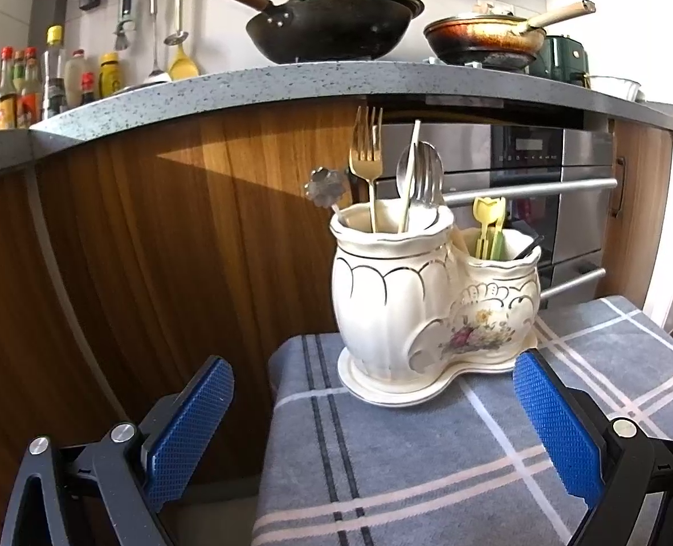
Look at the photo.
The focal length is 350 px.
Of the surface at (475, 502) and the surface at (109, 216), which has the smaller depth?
surface at (475, 502)
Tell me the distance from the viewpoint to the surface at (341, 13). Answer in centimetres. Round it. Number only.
49
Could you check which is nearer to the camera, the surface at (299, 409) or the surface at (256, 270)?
surface at (299, 409)
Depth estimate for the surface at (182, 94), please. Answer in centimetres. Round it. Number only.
33
